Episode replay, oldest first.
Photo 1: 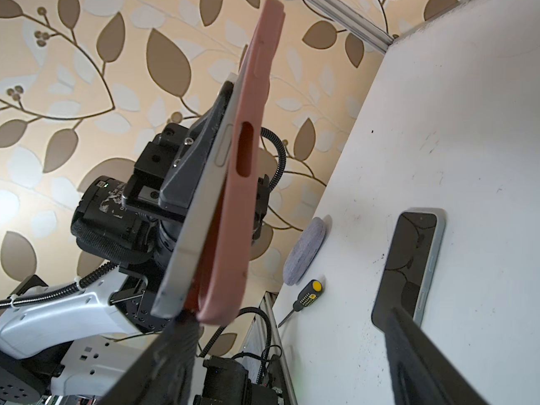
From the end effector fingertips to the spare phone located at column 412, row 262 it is 30 cm.
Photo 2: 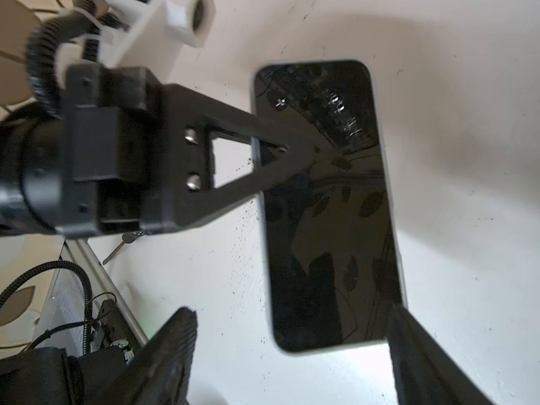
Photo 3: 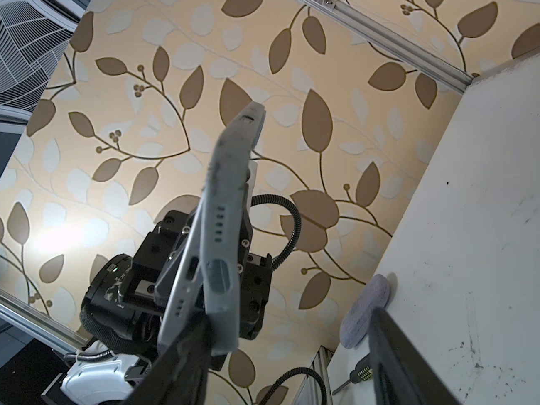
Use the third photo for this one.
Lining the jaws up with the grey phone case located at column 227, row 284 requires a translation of 2 cm left and 2 cm up.
